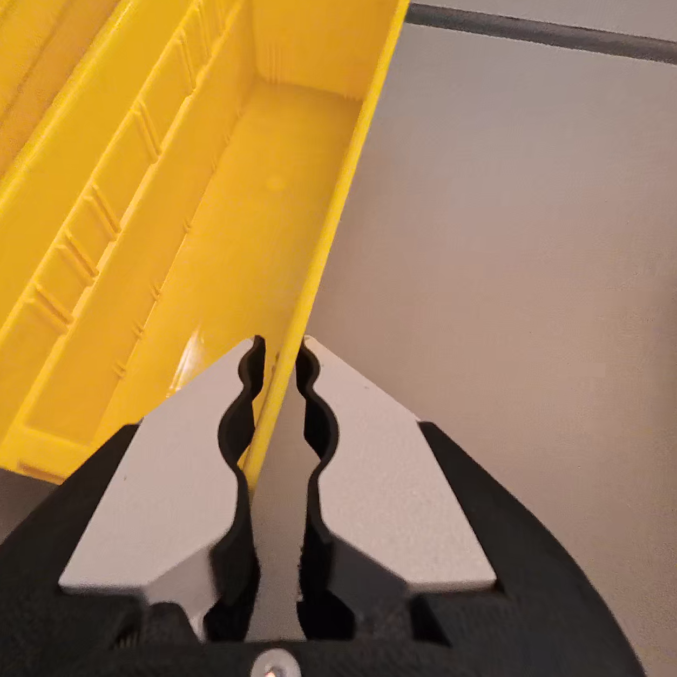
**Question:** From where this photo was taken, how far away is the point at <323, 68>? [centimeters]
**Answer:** 28.7 centimetres

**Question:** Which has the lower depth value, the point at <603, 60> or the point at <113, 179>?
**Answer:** the point at <113, 179>

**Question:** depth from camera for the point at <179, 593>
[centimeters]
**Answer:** 6.1 centimetres

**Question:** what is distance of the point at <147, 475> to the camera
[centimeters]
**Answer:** 7.6 centimetres

